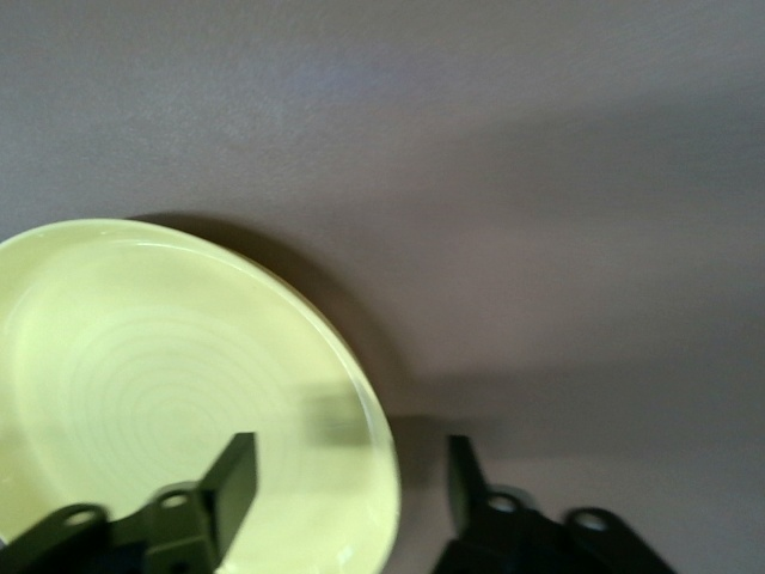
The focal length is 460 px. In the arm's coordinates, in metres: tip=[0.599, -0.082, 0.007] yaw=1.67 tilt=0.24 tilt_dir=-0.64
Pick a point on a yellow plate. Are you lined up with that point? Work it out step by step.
Yellow plate: pixel (152, 346)
Where the gripper would land: (358, 448)
Offset right in the image ≈ -0.078 m
Offset up in the image ≈ 0.035 m
Image right, in the arm's axes = (cos(yaw), sin(yaw)) = (cos(1.67), sin(1.67)) = (-0.099, 0.995)
Image up, in the arm's axes = (-sin(yaw), cos(yaw)) = (-0.995, -0.099)
Move = offset right * image right + offset up * image up = -0.078 * (-0.099, 0.995) + 0.035 * (-0.995, -0.099) = (-0.027, -0.081) m
Target = tip + move = (0.599, -0.082) + (-0.027, -0.081) = (0.572, -0.163) m
Length of the move = sqrt((-0.027)^2 + (-0.081)^2) = 0.085 m
Lined up (within 0.02 m)? 0.085 >= 0.02, so no
